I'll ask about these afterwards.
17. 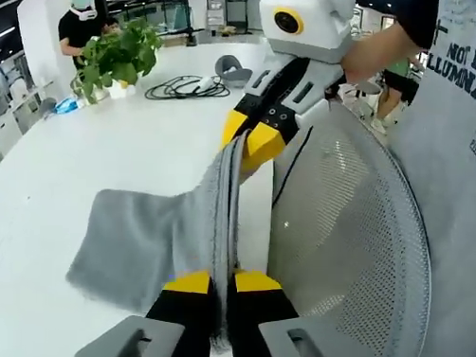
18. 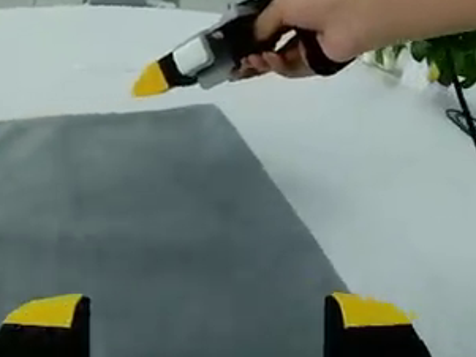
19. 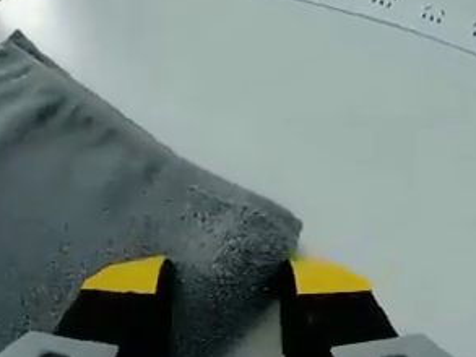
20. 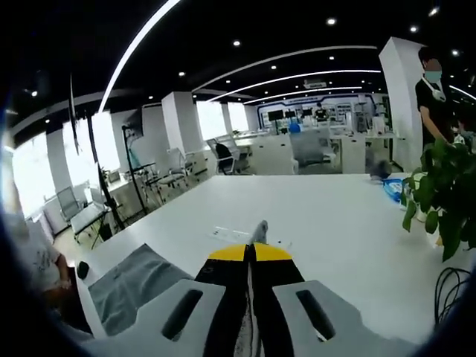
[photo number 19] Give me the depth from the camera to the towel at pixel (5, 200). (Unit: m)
approx. 0.166 m
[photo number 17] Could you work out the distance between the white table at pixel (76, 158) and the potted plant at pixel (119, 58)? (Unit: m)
approx. 0.373 m
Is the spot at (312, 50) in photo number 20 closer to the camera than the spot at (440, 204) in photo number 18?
no
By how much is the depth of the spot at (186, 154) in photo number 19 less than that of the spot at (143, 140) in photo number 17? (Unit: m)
0.279 m
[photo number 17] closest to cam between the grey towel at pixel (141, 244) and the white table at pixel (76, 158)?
the grey towel
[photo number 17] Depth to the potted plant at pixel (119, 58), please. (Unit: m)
approx. 0.511 m
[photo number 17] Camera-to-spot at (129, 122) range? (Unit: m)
approx. 0.519 m
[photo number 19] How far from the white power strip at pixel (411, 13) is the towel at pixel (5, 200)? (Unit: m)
approx. 0.303 m
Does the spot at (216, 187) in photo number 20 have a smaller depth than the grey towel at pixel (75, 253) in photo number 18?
no
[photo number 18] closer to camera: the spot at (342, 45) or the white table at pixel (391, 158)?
the spot at (342, 45)
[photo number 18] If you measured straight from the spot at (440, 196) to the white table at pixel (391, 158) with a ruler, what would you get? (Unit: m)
approx. 0.085 m
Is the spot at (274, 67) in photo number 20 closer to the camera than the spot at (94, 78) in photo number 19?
no
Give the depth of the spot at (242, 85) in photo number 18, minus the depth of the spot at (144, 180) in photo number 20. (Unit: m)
-1.593 m
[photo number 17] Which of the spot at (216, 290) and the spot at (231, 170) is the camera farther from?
the spot at (231, 170)
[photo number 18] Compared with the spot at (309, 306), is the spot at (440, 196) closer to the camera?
no
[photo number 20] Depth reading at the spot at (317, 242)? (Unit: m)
approx. 0.384 m
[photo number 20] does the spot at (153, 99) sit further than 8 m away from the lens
no
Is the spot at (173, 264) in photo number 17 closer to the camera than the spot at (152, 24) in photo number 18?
yes
